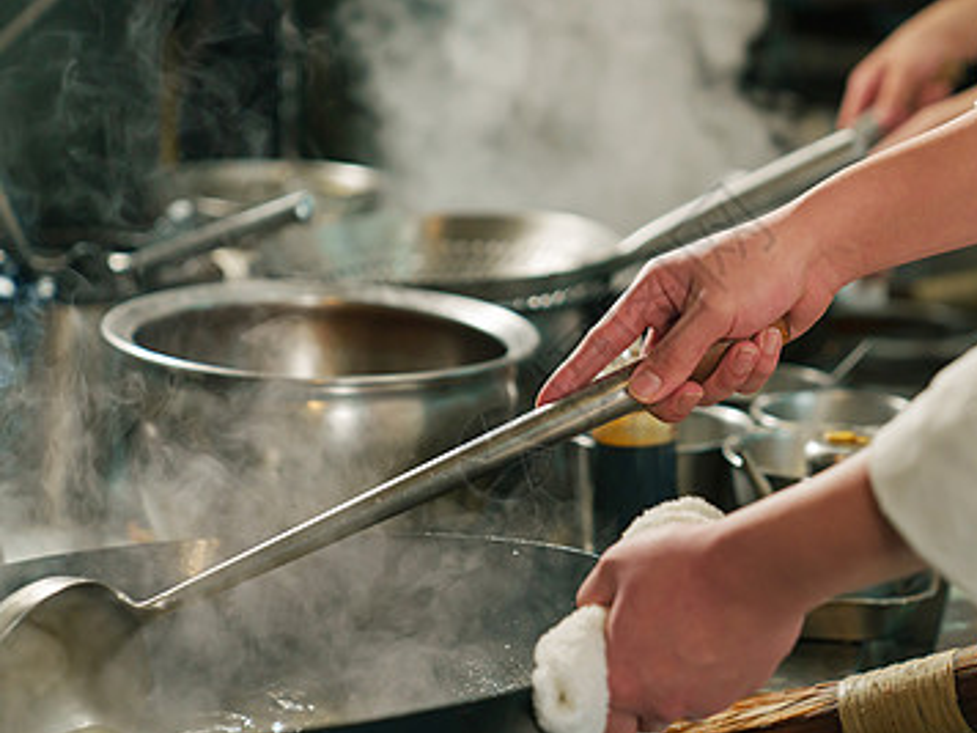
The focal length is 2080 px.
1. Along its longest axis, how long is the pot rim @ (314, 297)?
Around 0.29 m long.
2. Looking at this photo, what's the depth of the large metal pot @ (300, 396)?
Depth: 1.24 m.
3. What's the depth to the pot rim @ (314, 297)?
1.43 m.
